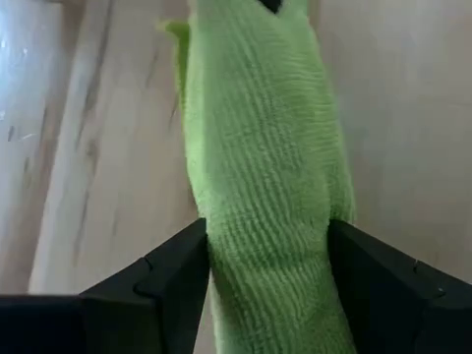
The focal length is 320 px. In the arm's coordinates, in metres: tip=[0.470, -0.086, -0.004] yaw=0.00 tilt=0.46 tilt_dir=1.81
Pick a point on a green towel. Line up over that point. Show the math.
Green towel: at (268, 171)
Where the gripper would land: (275, 235)
Error right in the image ≈ -0.001 m
Error up in the image ≈ 0.020 m
Image right, in the arm's axes = (cos(yaw), sin(yaw)) = (cos(0.00), sin(0.00)) = (1.000, 0.000)
Image up, in the arm's axes = (-sin(yaw), cos(yaw)) = (0.000, 1.000)
Move = error right × image right + error up × image up = -0.001 × (1.000, 0.000) + 0.020 × (0.000, 1.000) = (-0.001, 0.020) m
New position = tip + move = (0.470, -0.086) + (-0.001, 0.020) = (0.469, -0.066) m
Distance to move = √((-0.001)² + 0.020²) = 0.02002 m
Lined up before moving (within 0.02 m)? 0.02002 ≥ 0.02, so no
